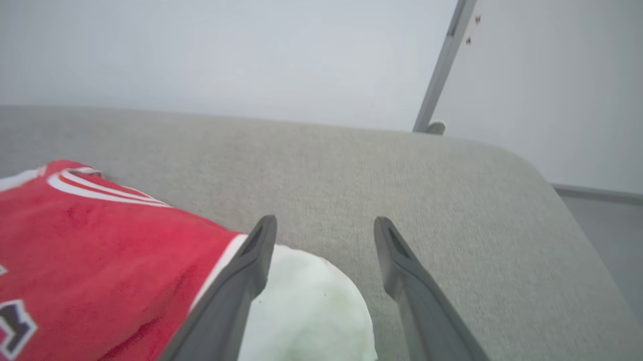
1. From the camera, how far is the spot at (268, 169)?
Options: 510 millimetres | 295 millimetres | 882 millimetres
295 millimetres
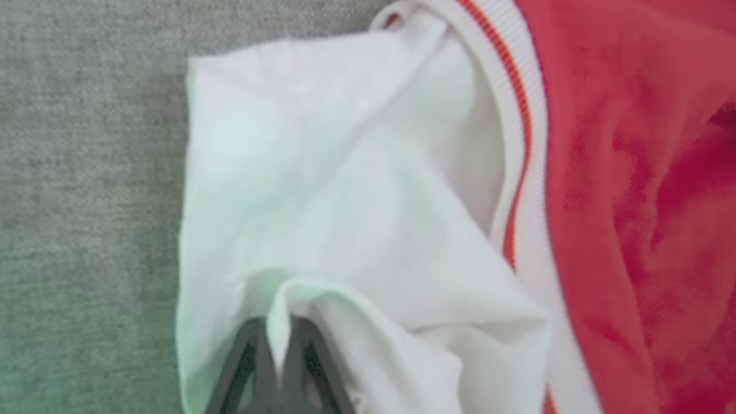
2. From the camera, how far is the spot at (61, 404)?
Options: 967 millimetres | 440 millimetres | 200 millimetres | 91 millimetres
91 millimetres
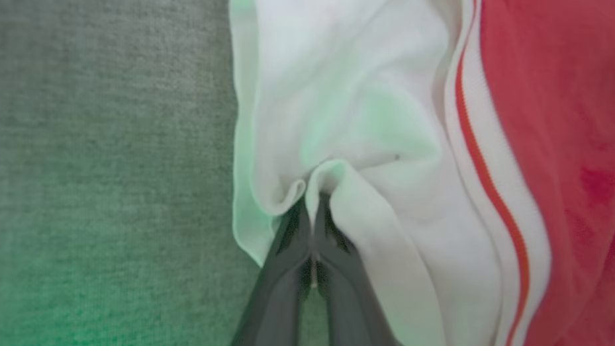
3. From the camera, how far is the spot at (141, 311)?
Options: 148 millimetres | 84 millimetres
84 millimetres
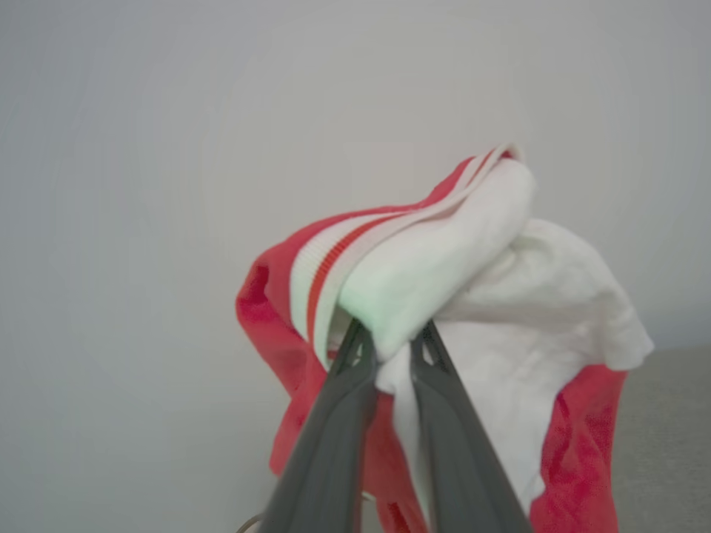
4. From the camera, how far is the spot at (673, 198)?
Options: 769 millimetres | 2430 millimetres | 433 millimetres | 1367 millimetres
433 millimetres
